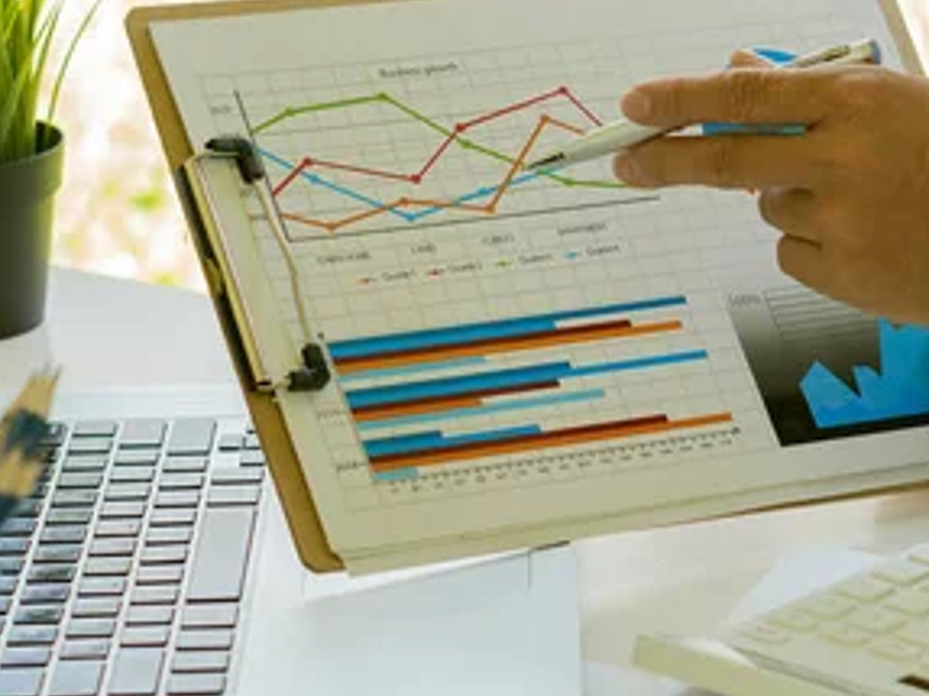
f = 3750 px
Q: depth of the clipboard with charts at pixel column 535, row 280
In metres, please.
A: The z-distance from the camera to the clipboard with charts at pixel column 535, row 280 is 1.280 metres.
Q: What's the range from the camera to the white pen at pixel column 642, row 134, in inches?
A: The white pen at pixel column 642, row 134 sits 48.6 inches from the camera.
